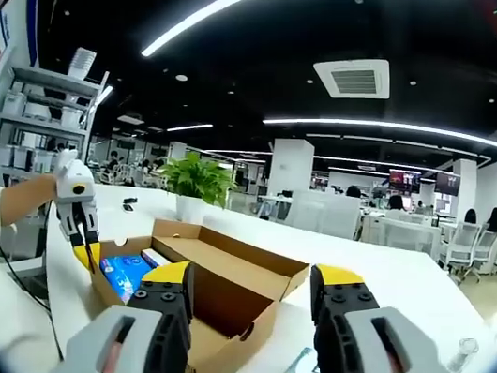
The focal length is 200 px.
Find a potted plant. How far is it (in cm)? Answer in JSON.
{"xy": [198, 181], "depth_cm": 86.2}
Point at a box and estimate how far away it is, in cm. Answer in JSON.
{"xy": [211, 276], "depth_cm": 28.2}
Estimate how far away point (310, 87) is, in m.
2.79
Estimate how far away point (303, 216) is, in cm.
124.1
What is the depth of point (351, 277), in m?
0.08
